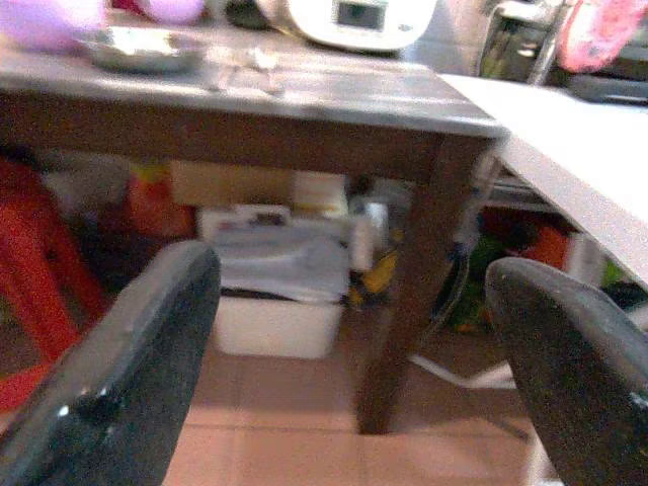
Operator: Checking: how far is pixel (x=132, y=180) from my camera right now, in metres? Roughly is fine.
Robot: 1.07 metres
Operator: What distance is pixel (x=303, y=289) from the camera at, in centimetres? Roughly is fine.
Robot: 91 centimetres
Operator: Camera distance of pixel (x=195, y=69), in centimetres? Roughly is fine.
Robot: 53 centimetres
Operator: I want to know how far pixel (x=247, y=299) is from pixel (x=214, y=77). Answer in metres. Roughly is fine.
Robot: 0.53 metres
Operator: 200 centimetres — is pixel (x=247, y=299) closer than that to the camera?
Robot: Yes
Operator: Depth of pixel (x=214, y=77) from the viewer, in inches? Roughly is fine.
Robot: 20 inches
